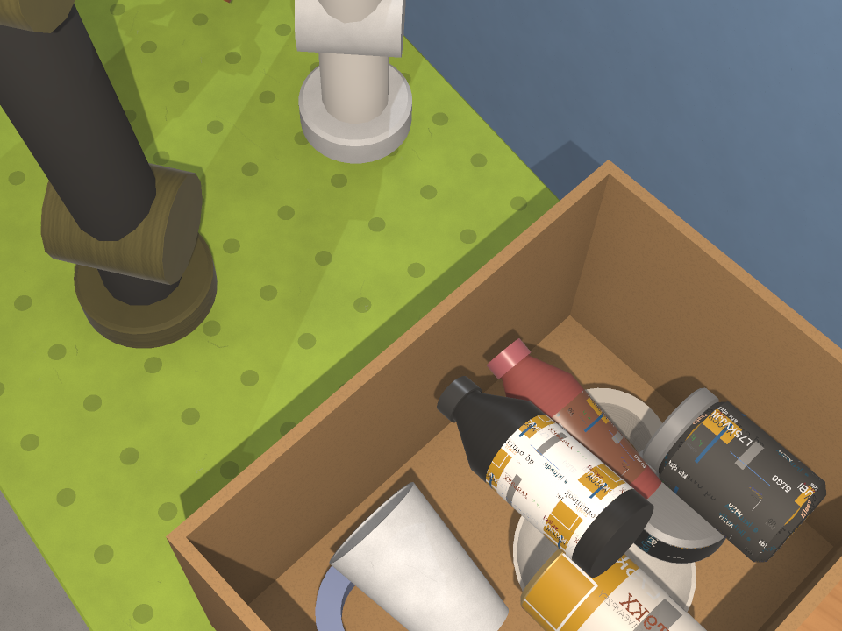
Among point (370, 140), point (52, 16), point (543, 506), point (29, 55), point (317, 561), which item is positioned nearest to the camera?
point (52, 16)

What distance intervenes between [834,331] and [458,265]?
1.762 ft

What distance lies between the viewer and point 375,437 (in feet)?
2.973

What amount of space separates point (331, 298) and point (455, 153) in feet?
0.615

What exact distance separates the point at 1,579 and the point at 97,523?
3.023ft

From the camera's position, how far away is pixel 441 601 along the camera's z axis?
86.6 centimetres

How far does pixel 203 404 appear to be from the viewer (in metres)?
1.038

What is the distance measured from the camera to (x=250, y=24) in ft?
4.013

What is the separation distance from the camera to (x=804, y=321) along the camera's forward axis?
83.6cm

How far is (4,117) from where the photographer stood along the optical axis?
116.6cm

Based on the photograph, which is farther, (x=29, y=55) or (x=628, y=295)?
(x=628, y=295)

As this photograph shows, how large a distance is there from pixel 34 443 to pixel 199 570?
0.328 m

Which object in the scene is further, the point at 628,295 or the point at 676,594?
the point at 628,295

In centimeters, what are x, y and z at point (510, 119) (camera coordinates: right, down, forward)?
(12.8, -28.0, 179.4)

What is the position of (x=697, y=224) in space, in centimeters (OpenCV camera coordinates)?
(33.7, -11.1, 153.2)

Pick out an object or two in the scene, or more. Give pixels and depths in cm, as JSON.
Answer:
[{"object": "jar", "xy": [733, 474], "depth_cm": 83.4}, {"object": "cup", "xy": [418, 569], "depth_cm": 86.3}]

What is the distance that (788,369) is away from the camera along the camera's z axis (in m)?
0.875

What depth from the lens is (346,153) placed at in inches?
44.65
